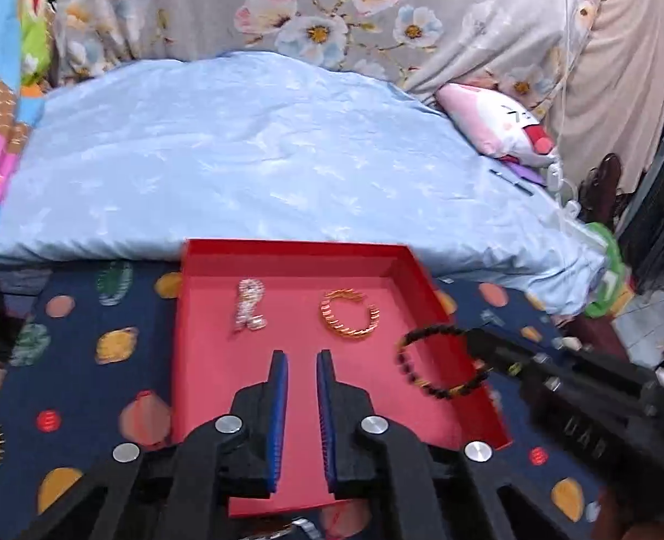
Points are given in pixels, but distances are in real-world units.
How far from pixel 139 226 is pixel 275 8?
845 millimetres

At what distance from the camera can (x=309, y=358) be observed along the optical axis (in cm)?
29.3

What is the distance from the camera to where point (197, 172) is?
0.404 meters

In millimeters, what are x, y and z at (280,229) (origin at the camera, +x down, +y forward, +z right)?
(-44, 360, -55)

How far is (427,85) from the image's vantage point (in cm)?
100.3

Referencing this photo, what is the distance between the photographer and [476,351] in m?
0.167

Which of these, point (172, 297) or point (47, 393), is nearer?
point (47, 393)

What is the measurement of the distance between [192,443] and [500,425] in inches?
9.81

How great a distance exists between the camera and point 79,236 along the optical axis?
10.70 inches

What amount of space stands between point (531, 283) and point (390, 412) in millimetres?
402

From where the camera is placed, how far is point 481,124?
0.876 m

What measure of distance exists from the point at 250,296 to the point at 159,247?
0.107 meters

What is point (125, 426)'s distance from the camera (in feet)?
0.650

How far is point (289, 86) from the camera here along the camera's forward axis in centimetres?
81.3

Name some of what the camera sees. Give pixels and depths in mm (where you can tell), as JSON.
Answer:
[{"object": "red tray", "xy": [294, 246], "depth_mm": 334}, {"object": "black bead bracelet", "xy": [443, 393]}, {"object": "light blue pillow", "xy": [272, 152], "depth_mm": 496}, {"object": "gold bangle", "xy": [350, 315]}]

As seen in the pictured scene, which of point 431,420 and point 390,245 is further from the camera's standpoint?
point 390,245

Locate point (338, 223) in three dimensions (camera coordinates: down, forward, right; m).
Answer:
(-0.056, 0.398, 0.007)

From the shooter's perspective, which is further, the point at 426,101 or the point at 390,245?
the point at 426,101
